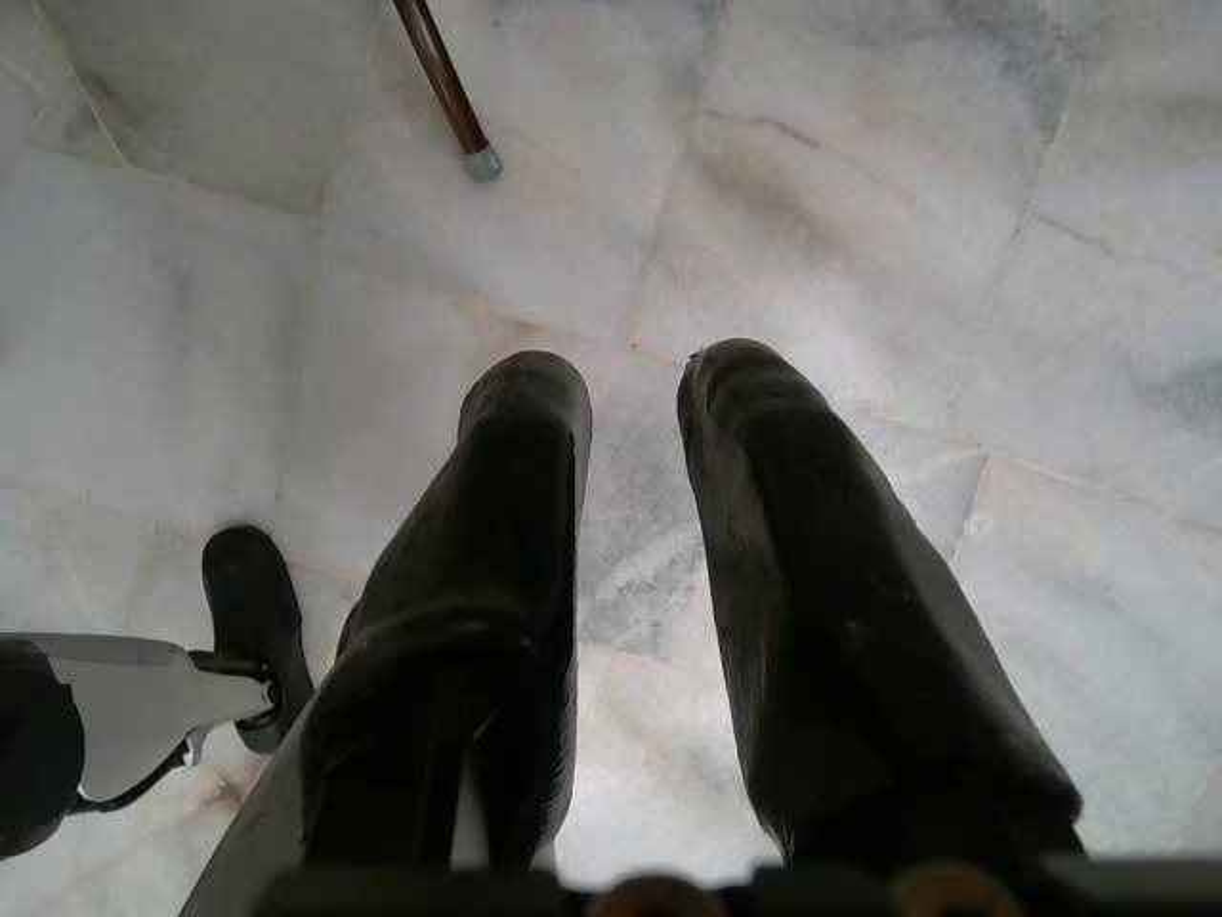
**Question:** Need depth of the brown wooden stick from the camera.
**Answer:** Approximately 58.0 cm.

